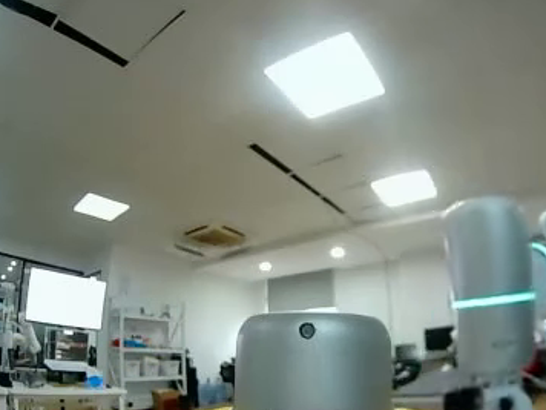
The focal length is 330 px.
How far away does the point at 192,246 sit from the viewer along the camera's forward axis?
16.210 ft

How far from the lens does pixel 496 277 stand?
0.863 ft

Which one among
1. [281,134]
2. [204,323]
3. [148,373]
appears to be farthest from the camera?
[204,323]

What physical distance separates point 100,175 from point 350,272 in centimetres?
405.9

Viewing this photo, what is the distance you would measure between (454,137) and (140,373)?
4786 millimetres

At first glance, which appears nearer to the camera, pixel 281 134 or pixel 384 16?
pixel 384 16

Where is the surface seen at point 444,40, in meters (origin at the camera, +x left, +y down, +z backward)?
(-0.999, -1.101, -1.663)

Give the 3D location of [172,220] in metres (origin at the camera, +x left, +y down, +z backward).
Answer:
(1.304, 0.159, -4.091)

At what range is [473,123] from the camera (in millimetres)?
2298

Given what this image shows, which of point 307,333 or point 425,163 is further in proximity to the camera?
point 425,163

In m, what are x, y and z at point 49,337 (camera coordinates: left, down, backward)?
(1.544, 0.764, -1.680)

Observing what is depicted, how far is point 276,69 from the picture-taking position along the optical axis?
1.913 m

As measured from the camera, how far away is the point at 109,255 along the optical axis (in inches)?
182.60

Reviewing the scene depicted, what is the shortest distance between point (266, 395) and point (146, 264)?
5.374 m

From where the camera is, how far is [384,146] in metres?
2.743

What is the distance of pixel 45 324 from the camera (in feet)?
5.501

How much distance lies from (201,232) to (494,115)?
148.35 inches

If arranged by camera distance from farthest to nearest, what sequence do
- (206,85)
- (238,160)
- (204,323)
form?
1. (204,323)
2. (238,160)
3. (206,85)

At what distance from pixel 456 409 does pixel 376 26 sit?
1.965m

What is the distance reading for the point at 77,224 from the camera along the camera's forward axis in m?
3.936

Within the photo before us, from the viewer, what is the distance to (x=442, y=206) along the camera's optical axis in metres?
3.697

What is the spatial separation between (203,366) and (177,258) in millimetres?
1865

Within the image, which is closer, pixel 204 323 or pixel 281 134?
pixel 281 134
